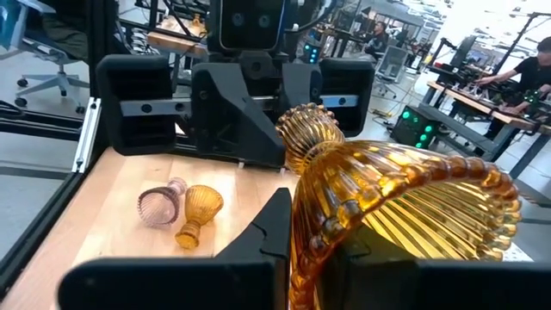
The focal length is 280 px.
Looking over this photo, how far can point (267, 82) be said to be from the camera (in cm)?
19.8

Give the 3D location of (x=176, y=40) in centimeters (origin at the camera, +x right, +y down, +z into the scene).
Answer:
(-59.8, -69.6, 170.9)

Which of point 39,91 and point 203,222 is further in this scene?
point 39,91

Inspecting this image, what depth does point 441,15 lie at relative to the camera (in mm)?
4524

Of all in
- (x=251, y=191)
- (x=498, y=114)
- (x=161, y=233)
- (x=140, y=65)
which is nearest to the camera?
(x=140, y=65)

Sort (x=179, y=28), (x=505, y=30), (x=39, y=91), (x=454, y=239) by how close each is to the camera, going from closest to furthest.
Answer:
(x=454, y=239) → (x=179, y=28) → (x=39, y=91) → (x=505, y=30)

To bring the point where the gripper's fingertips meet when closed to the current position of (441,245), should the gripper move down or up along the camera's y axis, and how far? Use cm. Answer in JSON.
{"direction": "down", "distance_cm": 1.9}

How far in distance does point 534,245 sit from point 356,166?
3364 millimetres

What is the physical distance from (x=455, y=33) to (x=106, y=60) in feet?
17.610

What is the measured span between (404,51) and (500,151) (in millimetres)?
2881

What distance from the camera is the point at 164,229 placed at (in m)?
0.456

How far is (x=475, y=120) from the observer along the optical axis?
337.5 cm

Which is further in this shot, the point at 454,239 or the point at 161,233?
the point at 161,233

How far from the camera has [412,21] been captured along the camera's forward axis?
4.831 metres

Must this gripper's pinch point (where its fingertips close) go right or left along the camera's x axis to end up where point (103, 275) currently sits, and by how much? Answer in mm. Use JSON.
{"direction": "left", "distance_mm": 31}

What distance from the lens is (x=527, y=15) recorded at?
3.483 meters

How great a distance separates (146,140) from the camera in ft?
0.612

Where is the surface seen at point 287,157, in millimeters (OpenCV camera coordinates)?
(6, 2, 135)

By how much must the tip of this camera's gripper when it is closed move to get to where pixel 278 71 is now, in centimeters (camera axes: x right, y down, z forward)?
(-0.7, -7.7, 9.1)

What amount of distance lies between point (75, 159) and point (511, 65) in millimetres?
4659

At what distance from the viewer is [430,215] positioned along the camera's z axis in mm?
111

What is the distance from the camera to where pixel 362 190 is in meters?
0.074

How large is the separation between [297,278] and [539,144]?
14.059ft

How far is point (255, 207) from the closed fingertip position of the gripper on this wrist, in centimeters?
46.6

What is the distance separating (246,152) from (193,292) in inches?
5.11

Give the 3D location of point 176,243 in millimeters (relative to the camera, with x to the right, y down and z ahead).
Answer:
(-153, 142, 439)

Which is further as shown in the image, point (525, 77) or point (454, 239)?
point (525, 77)
